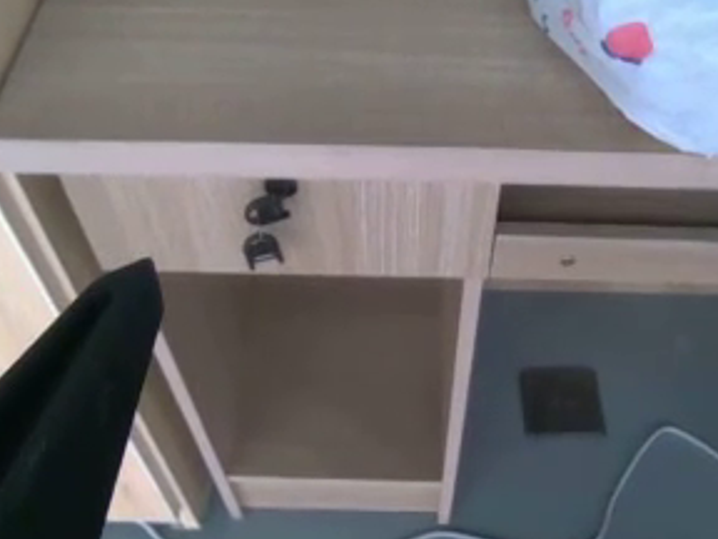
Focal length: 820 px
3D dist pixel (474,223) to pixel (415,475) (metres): 0.49
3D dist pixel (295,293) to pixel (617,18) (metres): 0.74
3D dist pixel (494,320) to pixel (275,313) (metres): 0.36
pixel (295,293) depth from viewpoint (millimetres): 1126
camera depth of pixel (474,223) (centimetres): 57
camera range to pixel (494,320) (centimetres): 125
